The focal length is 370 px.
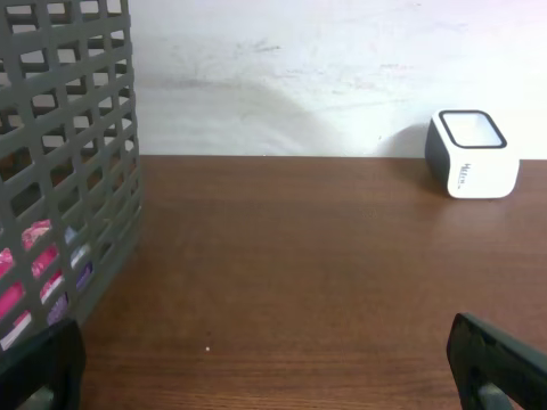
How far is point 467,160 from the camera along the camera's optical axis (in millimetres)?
473

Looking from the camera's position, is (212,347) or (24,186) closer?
(24,186)

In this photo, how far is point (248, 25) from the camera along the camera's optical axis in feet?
1.748

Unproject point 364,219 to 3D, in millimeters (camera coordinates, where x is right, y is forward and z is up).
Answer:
(112, 458, -18)

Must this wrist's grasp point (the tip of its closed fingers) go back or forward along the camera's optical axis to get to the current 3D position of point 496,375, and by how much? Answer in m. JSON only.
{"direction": "back", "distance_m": 0.018}

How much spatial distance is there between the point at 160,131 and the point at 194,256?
312 millimetres

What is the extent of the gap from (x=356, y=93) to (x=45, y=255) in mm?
481

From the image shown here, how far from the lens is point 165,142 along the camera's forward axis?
2.084 feet

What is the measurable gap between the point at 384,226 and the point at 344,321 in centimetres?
16.3

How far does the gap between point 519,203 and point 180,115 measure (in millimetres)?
514

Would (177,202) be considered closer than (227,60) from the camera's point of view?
Yes

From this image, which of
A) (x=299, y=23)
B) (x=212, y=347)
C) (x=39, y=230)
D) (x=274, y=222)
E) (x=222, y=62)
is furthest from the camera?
(x=222, y=62)

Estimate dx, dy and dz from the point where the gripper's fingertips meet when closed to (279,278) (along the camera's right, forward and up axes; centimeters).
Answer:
(0.8, 26.9, -3.8)

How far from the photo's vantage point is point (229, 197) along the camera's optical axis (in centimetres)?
50.5

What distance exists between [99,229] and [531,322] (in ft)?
1.232

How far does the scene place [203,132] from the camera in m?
0.622

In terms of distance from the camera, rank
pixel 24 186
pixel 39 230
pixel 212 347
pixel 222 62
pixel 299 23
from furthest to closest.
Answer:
1. pixel 222 62
2. pixel 299 23
3. pixel 212 347
4. pixel 39 230
5. pixel 24 186

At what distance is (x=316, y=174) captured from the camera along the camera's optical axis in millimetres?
564

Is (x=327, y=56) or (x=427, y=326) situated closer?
(x=427, y=326)

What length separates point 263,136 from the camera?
0.620 m

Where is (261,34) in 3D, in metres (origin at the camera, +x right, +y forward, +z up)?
(-0.017, 0.538, 0.248)

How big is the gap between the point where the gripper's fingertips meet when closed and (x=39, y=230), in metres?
0.202

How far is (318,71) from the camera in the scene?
56.0 centimetres

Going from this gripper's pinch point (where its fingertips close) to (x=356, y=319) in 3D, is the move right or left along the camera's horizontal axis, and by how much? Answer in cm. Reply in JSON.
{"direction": "right", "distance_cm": 7.3}

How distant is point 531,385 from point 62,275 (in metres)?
0.275

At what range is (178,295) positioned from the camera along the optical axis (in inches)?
13.53

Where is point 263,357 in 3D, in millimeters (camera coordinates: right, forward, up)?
(-8, 286, -118)
